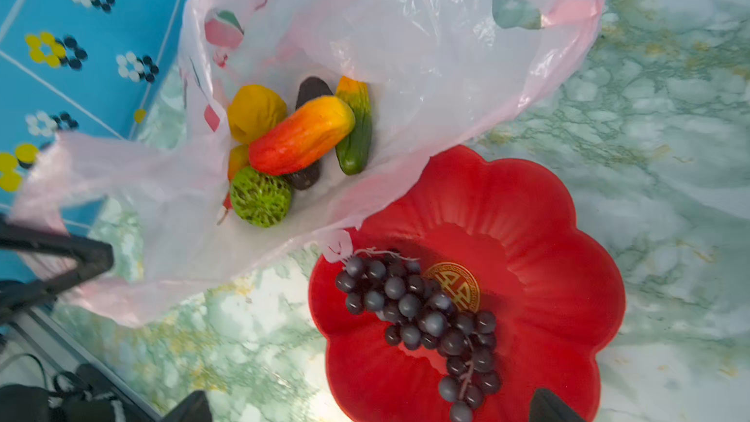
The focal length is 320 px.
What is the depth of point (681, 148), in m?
0.293
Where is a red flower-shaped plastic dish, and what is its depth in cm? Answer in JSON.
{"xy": [556, 260], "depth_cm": 27.0}
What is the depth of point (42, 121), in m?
0.517
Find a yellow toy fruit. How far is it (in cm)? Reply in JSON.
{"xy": [255, 112], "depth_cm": 36.0}
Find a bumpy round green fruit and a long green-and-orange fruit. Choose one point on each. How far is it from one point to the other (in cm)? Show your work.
Bumpy round green fruit: pixel (260, 196), depth ~ 36.8 cm
Long green-and-orange fruit: pixel (354, 134), depth ~ 36.8 cm
Gap in the image plane ~ 12.5 cm
Depth gap = 36.8 - 36.8 = 0.0 cm
Straight-line distance = sqrt(gap in the image plane**2 + depth gap**2) = sqrt(12.5**2 + 0.0**2) = 12.5 cm
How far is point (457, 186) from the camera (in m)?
0.315
